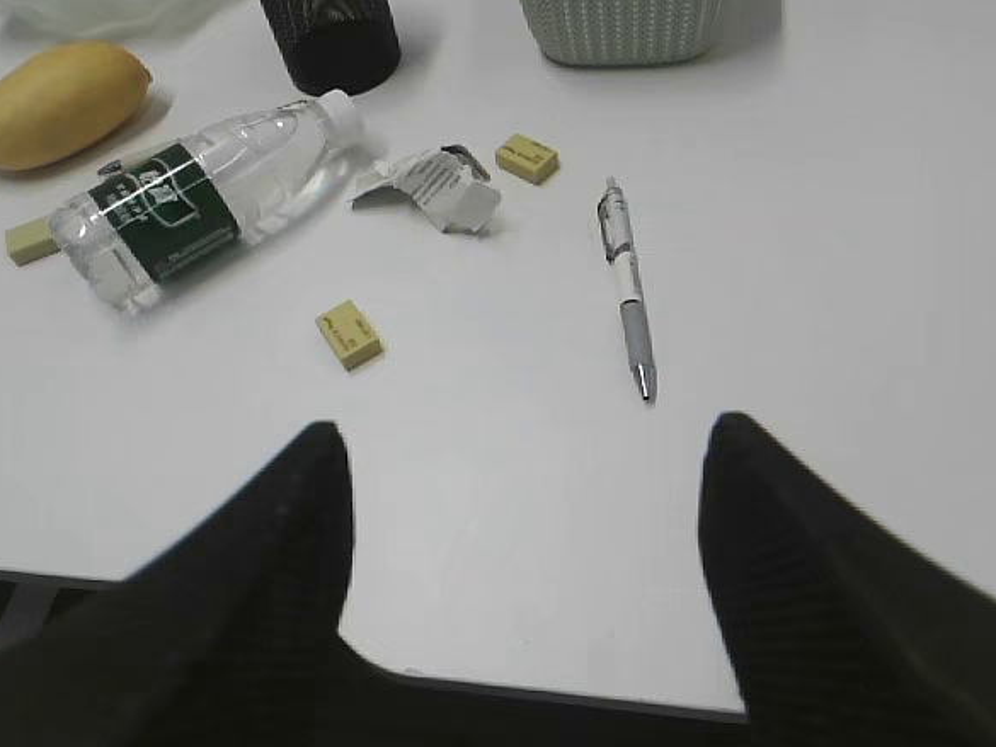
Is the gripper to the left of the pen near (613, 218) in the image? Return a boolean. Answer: True
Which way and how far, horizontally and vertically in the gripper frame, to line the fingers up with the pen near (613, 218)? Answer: Right: 5.2 cm, down: 7.1 cm
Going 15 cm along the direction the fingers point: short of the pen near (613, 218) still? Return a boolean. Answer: True
